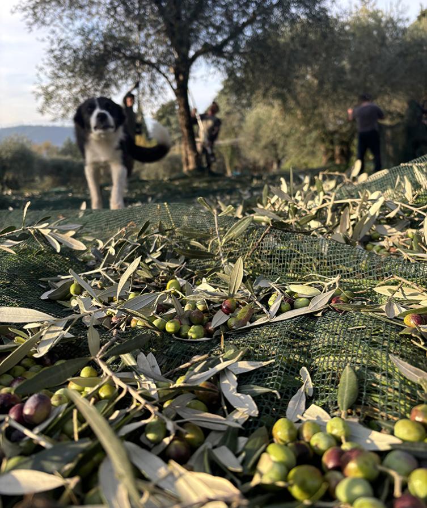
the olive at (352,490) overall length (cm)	2
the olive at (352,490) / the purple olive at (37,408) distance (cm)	16
